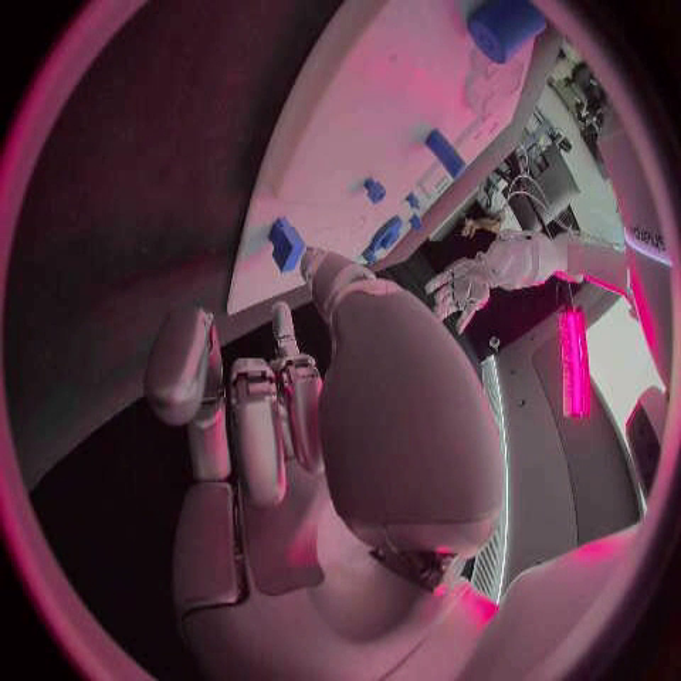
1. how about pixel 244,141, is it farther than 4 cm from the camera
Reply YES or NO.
YES
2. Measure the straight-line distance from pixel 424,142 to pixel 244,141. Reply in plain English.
Best guess: 14.3 cm.
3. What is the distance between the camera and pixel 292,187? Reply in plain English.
Roughly 8.6 cm from the viewpoint.
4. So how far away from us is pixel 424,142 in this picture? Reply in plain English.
Close to 11.8 cm.
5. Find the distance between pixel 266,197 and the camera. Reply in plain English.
That's 9.6 cm.
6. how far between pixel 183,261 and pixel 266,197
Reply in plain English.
About 5.8 cm, straight-line.
